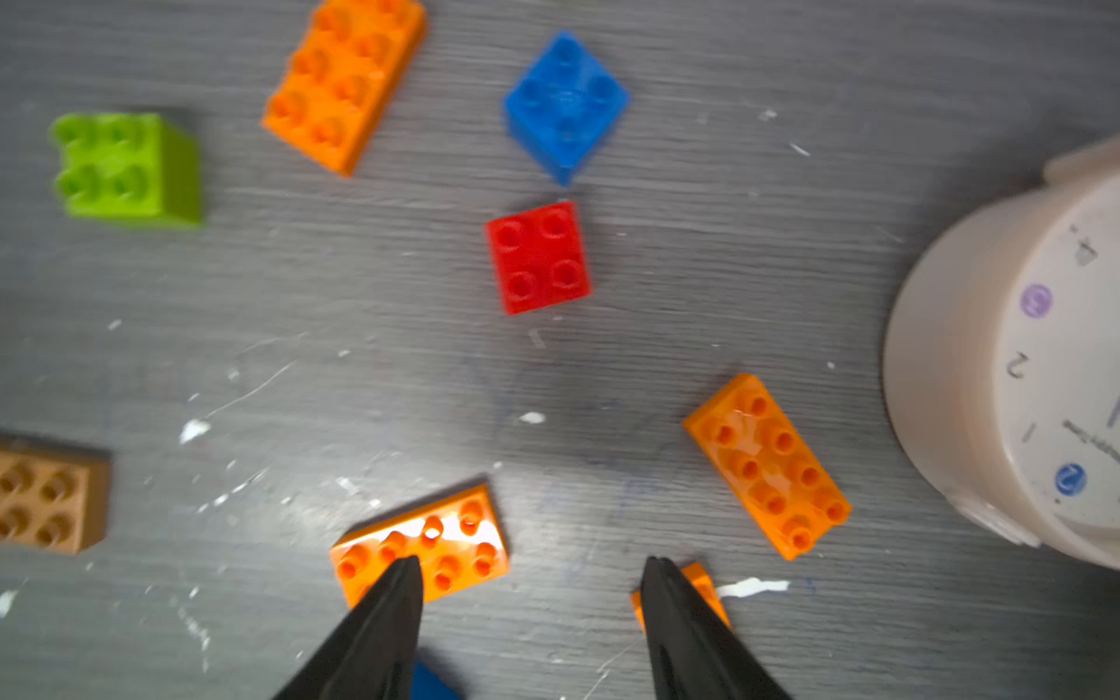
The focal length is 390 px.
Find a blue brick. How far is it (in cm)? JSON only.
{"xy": [566, 103], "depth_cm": 13.0}
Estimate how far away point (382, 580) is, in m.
0.08
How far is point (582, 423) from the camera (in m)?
0.16
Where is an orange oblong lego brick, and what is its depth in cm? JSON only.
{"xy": [452, 533], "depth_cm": 14.8}
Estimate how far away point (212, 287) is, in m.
0.16
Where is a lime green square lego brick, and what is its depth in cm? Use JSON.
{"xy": [130, 181], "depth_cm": 13.3}
